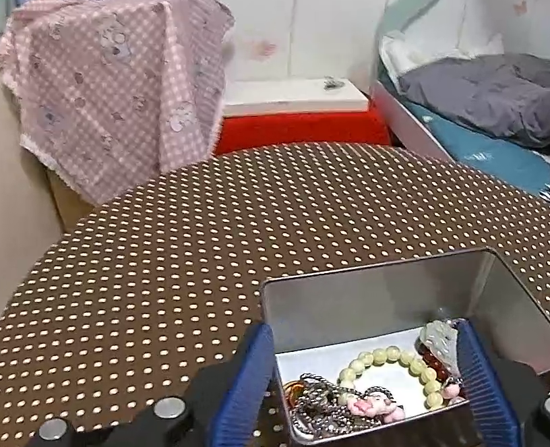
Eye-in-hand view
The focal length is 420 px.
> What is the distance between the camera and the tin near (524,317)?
Looks like 19.8 centimeters.
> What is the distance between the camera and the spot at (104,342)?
Looks like 26.1 centimeters.
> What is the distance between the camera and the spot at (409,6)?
Looks like 154.1 centimeters.
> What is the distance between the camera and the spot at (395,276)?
Looks like 22.5 centimeters.
